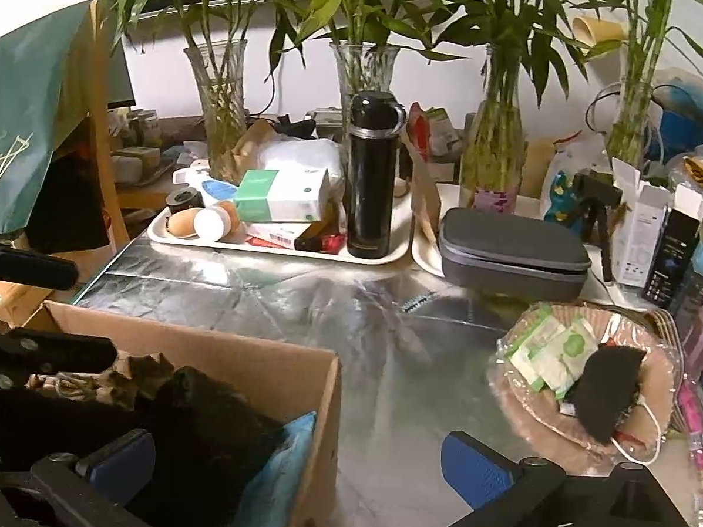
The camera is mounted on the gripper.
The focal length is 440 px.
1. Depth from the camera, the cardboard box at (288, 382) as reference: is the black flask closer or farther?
Farther
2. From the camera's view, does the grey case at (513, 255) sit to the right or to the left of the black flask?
Right
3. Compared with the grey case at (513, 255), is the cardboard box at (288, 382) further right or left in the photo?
Left
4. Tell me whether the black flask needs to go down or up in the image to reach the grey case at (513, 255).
Down
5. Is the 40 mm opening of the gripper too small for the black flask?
Yep
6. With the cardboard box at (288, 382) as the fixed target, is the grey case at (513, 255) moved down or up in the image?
Down
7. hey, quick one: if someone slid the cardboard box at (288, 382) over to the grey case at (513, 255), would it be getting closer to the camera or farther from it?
Farther
